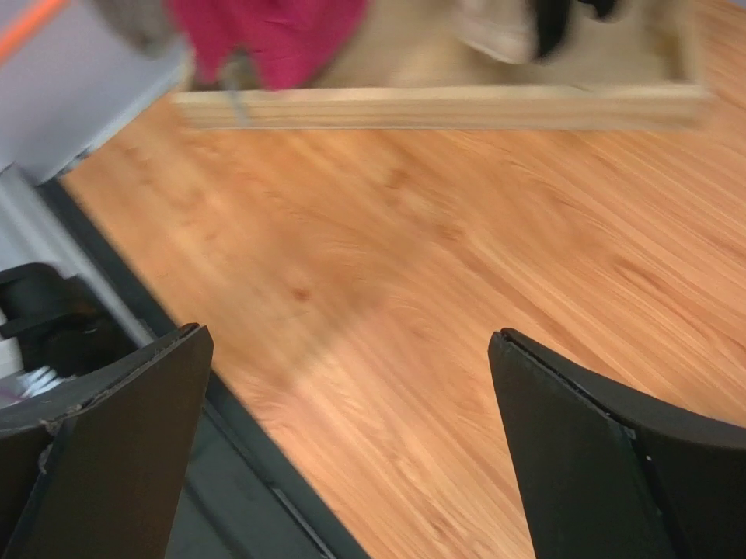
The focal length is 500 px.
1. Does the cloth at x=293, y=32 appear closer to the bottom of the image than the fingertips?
no
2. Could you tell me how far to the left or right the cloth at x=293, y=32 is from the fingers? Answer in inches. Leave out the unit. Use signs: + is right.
-2.2
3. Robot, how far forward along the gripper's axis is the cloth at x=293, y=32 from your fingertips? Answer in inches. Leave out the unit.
16.4
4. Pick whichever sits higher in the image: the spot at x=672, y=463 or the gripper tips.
the gripper tips
